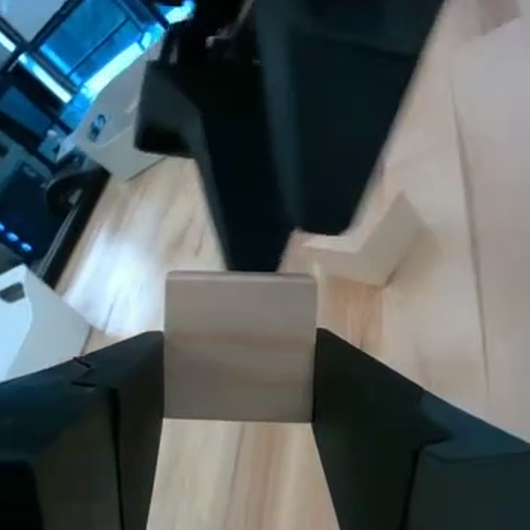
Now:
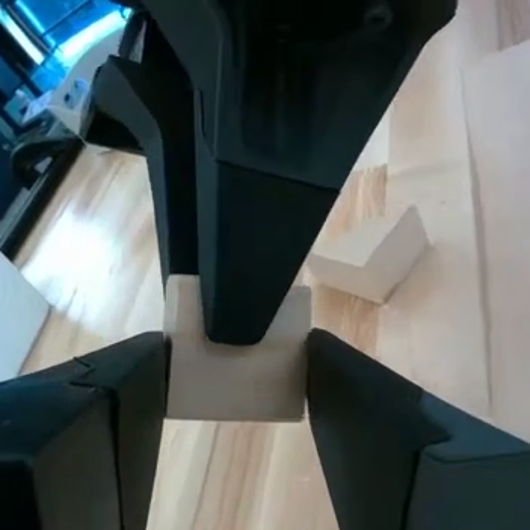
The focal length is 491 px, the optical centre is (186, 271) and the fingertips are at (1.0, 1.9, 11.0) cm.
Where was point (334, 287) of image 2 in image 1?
[338, 276]
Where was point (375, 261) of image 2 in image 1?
[370, 246]
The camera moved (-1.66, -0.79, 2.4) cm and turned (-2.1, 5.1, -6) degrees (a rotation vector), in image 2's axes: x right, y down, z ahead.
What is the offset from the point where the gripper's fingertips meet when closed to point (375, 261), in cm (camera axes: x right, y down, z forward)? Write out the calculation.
Match in image 1: (370, 246)
Lens distortion: small
With the camera's turn undone = (370, 246) rotated by (2.1, -5.1, 6) degrees = (324, 246)
Shift in x = 324 − 375 = -51 px
Pixels from centre = 324 − 186 = 138 px
Depth = (focal length × move right − pixels from centre × move ahead) / shift = (491 × (-1.66) − 138 × 2.4) / (-51) = (-815.06 − 331.2) / (-51) = -1146.26 / (-51) = 22.5 cm
Right of the camera = (x − centre x) × depth / focal length = (375 − 186) × 22.5 / 491 = 8.7 cm
Down from the camera = (y − centre y) × depth / focal length = (261 − 271) × 22.5 / 491 = -0.5 cm
From the fingertips = (right, down, depth) − fingertips = (8.7, -0.5, 22.5) − (1.0, 1.9, 11.0) = (7.7, -2.4, 11.5) cm
Between the fingers? no
